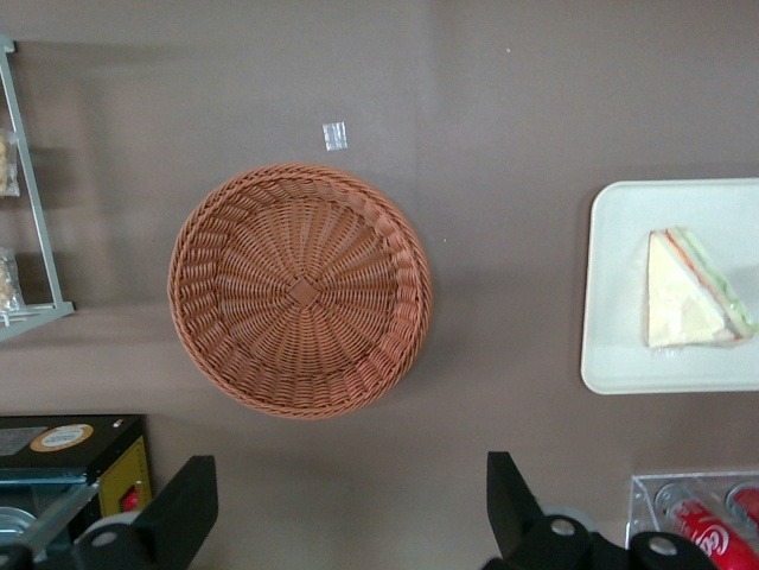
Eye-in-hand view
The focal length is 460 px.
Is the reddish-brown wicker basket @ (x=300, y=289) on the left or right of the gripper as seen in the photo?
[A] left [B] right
[A] left
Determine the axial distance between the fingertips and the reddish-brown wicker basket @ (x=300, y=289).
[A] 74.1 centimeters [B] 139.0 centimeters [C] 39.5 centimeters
[C] 39.5 centimeters
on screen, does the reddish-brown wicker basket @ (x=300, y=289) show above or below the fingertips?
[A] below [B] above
[B] above
